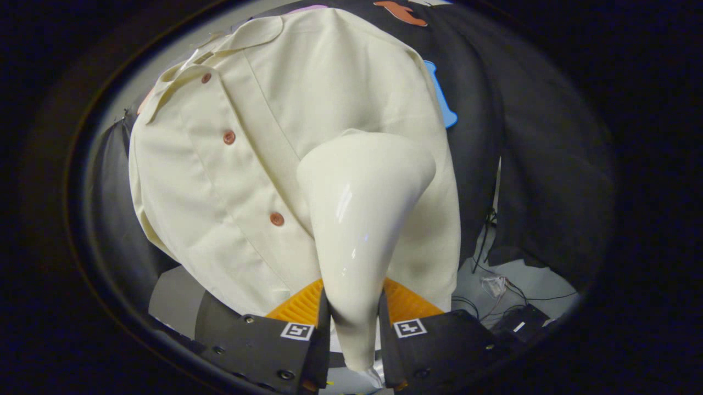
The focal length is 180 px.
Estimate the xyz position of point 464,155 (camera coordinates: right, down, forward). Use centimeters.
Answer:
(35.9, -18.5, 49.2)

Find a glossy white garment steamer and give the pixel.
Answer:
(360, 219)

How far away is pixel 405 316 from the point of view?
77 mm

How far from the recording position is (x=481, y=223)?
743mm

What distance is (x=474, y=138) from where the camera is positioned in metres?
0.45

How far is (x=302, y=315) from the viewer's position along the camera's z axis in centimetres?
8.0

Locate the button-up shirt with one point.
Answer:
(263, 137)

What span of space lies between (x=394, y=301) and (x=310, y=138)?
15.3 cm

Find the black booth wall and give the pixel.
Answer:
(522, 164)

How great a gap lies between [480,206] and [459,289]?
2.183 ft

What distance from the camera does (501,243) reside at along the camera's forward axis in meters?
0.81

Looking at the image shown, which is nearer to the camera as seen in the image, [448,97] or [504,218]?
[448,97]

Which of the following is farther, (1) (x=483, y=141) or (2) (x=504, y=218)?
(2) (x=504, y=218)

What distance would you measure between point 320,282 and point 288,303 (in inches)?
1.42

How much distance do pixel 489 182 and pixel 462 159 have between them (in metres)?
0.21

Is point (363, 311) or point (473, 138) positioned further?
point (473, 138)

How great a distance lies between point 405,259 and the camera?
0.19 metres

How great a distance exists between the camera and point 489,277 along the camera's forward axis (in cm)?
82.8

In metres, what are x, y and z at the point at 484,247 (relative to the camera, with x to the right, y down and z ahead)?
(0.868, 0.328, 0.951)

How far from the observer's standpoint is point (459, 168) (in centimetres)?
52.1
